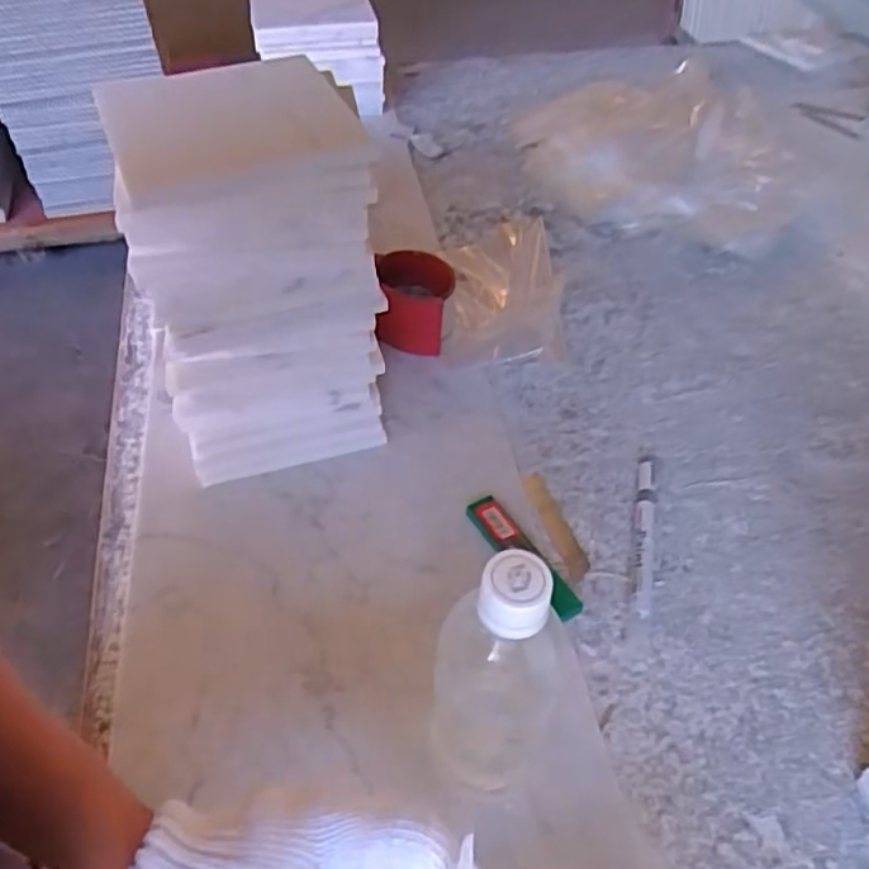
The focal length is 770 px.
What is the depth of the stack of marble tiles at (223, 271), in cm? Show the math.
Opposite edges: (223, 68), (289, 467)
Actual span parallel to the image plane ≈ 30.0 cm
Apparent span = √((289 - 223)² + (467 - 68)²) = 404 px
Distance = focal length × actual span / apparent span = 770 × 30.0 / 404 = 57.2 cm
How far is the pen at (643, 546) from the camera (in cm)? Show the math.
Opposite edges: (647, 456), (641, 617)
Actual span parallel to the image plane ≈ 12.5 cm
Apparent span = √((647 - 641)² + (617 - 456)²) = 161 px
Distance = focal length × actual span / apparent span = 770 × 12.5 / 161 = 59.8 cm
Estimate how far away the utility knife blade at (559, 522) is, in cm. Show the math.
Opposite edges: (529, 473), (582, 578)
Actual span parallel to the image plane ≈ 9.2 cm
Apparent span = √((582 - 529)² + (578 - 473)²) = 118 px
Distance = focal length × actual span / apparent span = 770 × 9.2 / 118 = 60.0 cm
